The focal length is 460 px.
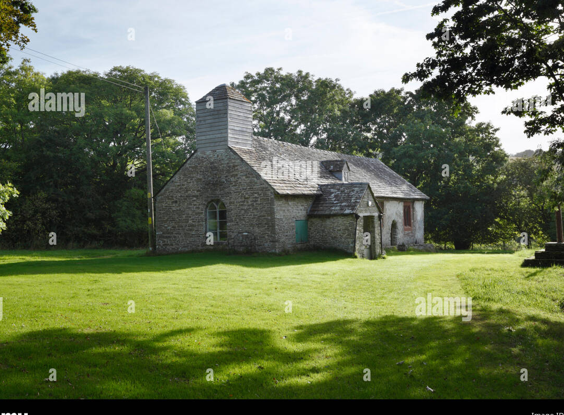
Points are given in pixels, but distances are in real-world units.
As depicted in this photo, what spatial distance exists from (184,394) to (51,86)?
39.9 metres

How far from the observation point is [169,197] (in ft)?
90.0

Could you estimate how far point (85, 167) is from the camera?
36202 millimetres

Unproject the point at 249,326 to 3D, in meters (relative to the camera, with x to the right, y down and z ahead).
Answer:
(-0.60, 2.22, 8.69)

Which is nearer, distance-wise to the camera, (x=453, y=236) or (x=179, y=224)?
(x=179, y=224)

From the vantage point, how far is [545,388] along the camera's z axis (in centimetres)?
598

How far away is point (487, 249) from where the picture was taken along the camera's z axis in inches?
1712

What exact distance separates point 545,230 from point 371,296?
3699 centimetres

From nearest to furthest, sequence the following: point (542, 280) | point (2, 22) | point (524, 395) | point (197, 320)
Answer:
point (524, 395), point (197, 320), point (2, 22), point (542, 280)

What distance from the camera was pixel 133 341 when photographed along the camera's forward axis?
7.49 m

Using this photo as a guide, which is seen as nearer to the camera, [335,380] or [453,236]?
[335,380]

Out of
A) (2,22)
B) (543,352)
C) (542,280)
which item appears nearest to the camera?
(543,352)

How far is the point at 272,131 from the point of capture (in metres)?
48.9

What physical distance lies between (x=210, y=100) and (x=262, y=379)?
70.6 feet

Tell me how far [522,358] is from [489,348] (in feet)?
1.80

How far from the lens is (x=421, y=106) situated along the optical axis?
5083cm

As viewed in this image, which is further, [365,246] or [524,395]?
[365,246]

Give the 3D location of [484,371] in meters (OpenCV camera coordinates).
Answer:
(2.83, 2.30, 6.48)

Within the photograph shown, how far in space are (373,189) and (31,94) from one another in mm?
23411

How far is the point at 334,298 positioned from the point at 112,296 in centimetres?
563

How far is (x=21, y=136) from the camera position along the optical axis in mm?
37879

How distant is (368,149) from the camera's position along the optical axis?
50490 millimetres

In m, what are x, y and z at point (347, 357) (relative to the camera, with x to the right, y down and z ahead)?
(1.00, 2.27, 7.06)
